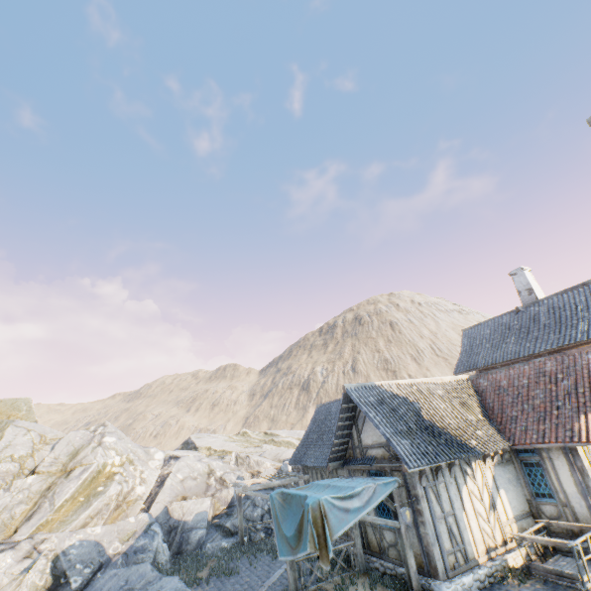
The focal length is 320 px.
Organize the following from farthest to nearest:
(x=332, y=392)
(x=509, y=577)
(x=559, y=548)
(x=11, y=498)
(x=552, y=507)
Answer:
(x=332, y=392)
(x=11, y=498)
(x=552, y=507)
(x=559, y=548)
(x=509, y=577)

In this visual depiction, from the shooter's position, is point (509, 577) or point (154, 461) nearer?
point (509, 577)

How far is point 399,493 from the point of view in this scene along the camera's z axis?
1085 centimetres

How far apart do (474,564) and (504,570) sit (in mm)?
960

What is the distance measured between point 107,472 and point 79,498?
1.95m

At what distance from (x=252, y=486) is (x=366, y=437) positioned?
6.24 m

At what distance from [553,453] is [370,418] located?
6500 mm

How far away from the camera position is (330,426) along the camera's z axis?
681 inches

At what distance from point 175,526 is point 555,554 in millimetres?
17617

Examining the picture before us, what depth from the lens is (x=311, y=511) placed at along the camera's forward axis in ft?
29.6

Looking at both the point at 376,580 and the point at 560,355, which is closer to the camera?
the point at 376,580

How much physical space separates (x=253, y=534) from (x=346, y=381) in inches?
2510

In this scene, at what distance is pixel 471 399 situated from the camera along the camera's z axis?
577 inches

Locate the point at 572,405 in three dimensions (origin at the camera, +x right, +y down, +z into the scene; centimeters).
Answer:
(982, 392, 1129)

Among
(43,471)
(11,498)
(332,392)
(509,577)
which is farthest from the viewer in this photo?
(332,392)

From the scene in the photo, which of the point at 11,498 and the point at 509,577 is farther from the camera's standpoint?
the point at 11,498

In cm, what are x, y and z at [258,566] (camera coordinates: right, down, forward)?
(-159, 1165, 1354)

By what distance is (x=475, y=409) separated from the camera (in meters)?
14.1

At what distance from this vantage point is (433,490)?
10360 millimetres

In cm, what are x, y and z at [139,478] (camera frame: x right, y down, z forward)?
(-952, 1121, 1925)

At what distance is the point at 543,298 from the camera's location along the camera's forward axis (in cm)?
1830

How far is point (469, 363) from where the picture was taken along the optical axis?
19787mm

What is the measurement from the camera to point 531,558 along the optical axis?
32.2ft
